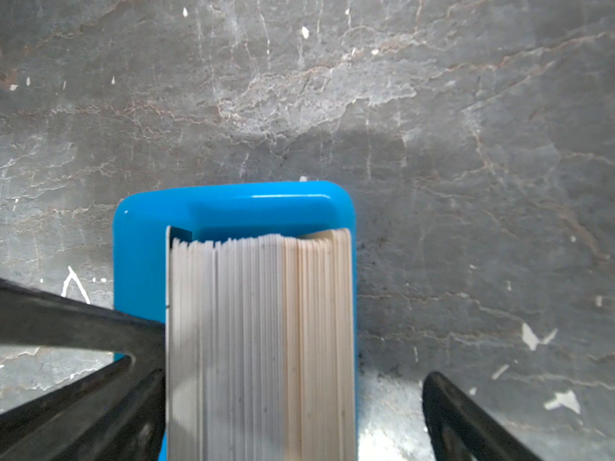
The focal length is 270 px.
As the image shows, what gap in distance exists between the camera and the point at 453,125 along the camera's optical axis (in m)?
0.12

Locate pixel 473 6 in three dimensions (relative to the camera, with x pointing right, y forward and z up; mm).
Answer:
(71, 117, 89)

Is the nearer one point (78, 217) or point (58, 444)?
point (58, 444)

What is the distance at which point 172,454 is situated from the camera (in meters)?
0.08

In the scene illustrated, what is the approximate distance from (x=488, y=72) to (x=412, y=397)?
13.4 centimetres

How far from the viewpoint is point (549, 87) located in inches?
4.35

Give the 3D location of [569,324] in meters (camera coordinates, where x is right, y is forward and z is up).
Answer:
(0.101, 0.107, -0.034)

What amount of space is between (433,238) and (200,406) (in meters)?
0.10

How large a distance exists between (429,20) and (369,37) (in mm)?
26

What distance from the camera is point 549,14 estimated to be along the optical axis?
11.1 cm

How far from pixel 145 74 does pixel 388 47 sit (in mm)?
135

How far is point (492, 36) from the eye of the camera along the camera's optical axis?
0.12m

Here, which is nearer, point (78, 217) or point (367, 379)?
point (367, 379)

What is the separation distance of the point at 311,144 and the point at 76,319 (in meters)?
0.11

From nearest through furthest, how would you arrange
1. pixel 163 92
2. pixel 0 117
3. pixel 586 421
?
pixel 586 421, pixel 163 92, pixel 0 117

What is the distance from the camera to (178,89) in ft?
0.48

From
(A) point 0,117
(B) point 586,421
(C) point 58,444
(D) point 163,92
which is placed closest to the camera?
(C) point 58,444

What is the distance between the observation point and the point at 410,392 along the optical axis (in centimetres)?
11.8

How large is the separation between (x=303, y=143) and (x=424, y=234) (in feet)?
0.23

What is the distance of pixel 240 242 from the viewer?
0.08 m

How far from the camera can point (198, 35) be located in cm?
14.6

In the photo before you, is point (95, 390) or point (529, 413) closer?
point (95, 390)

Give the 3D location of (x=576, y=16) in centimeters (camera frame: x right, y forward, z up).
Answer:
(10.5, 10.9, 7.8)
